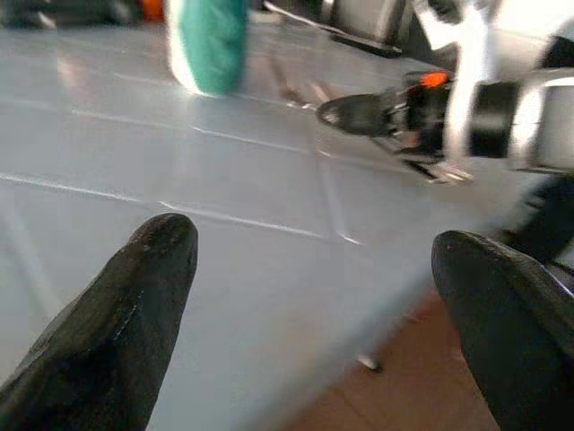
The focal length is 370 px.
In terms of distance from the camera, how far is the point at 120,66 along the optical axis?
1.342ft

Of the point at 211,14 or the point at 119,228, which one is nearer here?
the point at 119,228

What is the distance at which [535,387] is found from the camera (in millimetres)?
63

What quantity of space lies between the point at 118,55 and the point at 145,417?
0.477 m

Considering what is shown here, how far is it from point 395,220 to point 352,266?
5.7 cm

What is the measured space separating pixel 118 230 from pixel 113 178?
2.11 inches

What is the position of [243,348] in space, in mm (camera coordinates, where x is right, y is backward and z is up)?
(-18, -141, -51)

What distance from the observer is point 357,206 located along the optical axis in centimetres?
23.7

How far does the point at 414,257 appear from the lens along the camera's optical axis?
0.663 feet

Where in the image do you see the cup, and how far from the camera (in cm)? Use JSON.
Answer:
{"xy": [209, 46], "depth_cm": 32.9}

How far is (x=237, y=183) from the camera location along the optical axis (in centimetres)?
24.0

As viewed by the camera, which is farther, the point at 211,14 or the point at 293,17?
the point at 293,17

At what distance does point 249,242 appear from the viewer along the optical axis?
0.193 meters

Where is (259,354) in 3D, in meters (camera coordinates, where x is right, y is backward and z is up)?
(-0.011, -0.141, -0.053)

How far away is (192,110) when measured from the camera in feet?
1.086

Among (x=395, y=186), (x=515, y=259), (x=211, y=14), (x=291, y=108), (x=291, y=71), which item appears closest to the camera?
(x=515, y=259)

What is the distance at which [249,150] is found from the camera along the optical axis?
281mm

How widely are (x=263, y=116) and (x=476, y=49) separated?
7.28 inches
